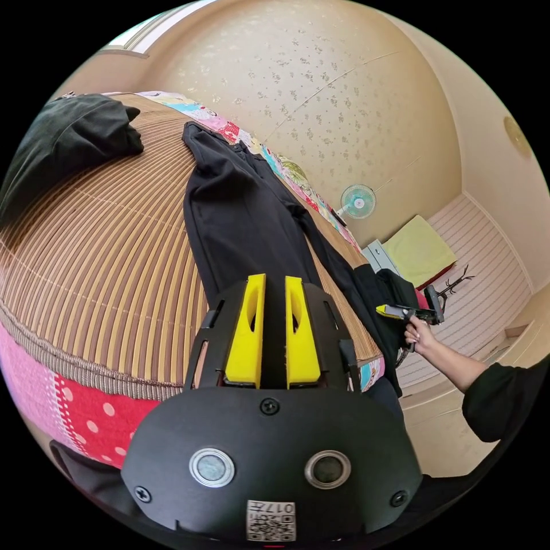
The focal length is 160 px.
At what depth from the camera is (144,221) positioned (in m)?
0.156

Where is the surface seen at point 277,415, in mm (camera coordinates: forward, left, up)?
(43, 1, -46)

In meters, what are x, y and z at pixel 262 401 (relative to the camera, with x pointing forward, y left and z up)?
(0.048, 0.006, -0.043)

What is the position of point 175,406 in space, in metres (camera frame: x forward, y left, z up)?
(0.042, 0.039, -0.047)

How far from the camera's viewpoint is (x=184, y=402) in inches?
1.72

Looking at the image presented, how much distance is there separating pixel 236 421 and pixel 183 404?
21mm

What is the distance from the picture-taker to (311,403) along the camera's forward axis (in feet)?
0.153

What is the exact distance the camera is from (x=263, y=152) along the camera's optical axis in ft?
4.155

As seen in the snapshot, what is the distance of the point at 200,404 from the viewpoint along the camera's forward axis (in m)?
0.044

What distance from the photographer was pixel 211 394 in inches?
1.88

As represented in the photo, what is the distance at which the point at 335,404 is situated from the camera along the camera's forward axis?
4.6 cm

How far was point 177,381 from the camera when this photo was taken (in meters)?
0.105

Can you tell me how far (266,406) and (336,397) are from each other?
0.026 meters

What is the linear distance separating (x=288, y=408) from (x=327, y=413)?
0.014 metres

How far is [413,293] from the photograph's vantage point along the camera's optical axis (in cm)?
81.0

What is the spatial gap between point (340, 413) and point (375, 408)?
1.5 cm

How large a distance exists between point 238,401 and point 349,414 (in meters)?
0.040
